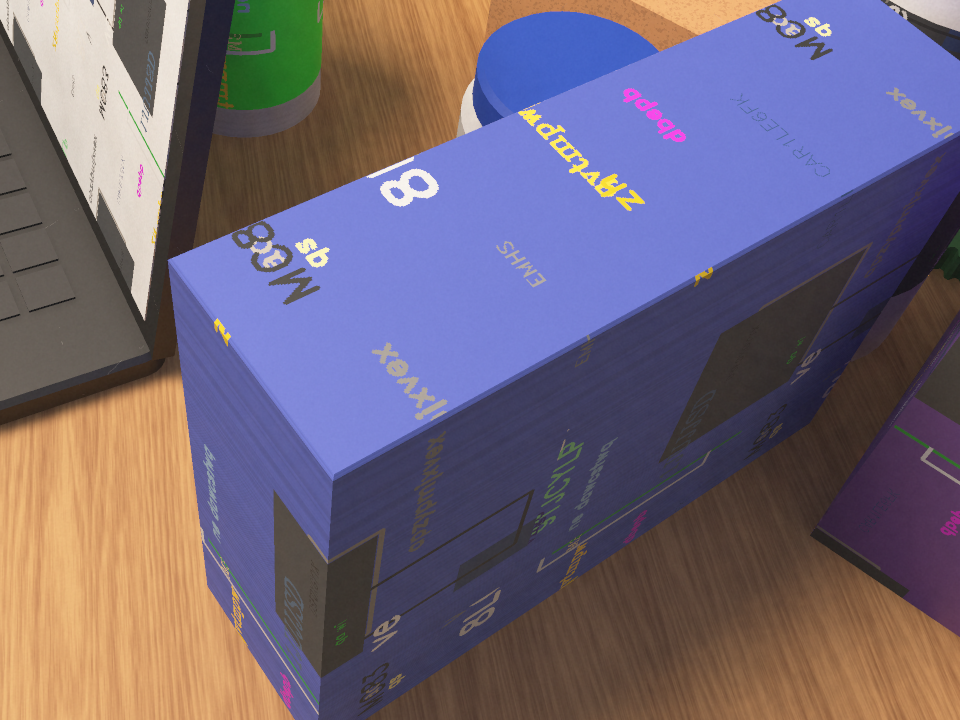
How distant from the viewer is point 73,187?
17.36 inches

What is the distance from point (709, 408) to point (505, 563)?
0.074 m

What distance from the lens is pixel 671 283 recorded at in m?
0.258

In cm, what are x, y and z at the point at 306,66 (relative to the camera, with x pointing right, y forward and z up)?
(-7.0, 47.6, 11.8)

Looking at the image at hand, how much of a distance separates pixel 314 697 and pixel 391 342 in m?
0.121

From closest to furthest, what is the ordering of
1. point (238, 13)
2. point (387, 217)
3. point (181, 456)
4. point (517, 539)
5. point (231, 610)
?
point (387, 217)
point (517, 539)
point (231, 610)
point (181, 456)
point (238, 13)

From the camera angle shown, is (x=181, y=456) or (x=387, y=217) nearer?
(x=387, y=217)

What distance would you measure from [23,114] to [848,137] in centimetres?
32.0

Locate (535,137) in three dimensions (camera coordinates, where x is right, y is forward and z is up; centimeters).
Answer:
(1.3, 28.0, 5.3)

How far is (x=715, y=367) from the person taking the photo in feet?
1.033

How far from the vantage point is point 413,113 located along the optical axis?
50.8 centimetres

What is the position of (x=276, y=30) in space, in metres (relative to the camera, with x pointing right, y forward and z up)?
(-0.077, 0.448, 0.125)

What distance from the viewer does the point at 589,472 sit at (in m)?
0.312

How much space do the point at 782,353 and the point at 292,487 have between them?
0.546ft

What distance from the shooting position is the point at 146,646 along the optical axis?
1.162ft

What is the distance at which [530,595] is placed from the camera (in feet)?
1.196

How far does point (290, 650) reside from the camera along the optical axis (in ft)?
1.018

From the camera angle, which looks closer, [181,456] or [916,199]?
[916,199]

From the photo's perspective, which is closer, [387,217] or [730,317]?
[387,217]

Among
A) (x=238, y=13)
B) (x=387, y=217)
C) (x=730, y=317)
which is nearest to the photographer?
(x=387, y=217)

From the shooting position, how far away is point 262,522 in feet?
0.903

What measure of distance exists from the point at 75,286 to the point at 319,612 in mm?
199

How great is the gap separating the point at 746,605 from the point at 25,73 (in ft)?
1.111
